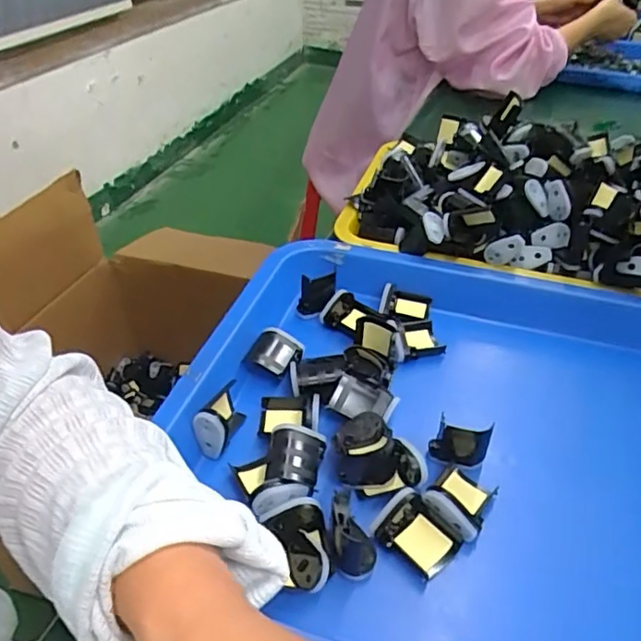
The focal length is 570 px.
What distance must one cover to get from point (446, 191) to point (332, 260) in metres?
0.129

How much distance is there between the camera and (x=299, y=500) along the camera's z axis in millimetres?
328

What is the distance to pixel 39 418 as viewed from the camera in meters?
0.281

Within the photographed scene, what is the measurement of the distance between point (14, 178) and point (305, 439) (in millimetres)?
1731

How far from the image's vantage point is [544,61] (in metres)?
0.907

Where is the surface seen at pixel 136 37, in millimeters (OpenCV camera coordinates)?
(-703, -1080, 2174)

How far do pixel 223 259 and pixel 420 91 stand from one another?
1.737 ft

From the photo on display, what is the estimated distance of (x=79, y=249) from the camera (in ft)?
3.529

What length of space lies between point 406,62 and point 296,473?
0.874 m

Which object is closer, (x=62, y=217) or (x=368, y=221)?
(x=368, y=221)

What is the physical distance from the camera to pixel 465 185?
526 millimetres

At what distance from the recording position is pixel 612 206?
477 millimetres

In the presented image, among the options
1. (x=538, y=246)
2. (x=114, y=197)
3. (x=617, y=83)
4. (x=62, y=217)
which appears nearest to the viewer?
(x=538, y=246)

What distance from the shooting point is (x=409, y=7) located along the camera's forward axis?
977mm

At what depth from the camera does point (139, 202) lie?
2221 mm

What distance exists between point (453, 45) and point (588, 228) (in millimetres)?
581

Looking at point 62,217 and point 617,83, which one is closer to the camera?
point 617,83

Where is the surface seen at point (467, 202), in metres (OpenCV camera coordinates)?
(0.128, -0.102, 0.496)

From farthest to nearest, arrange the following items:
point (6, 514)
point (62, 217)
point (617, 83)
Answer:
point (62, 217)
point (617, 83)
point (6, 514)

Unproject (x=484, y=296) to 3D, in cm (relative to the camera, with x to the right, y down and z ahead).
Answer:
(13.8, -2.1, 47.9)

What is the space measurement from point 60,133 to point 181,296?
1.020 m

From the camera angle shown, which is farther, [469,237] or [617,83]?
[617,83]

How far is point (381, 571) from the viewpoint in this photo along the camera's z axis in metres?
0.314
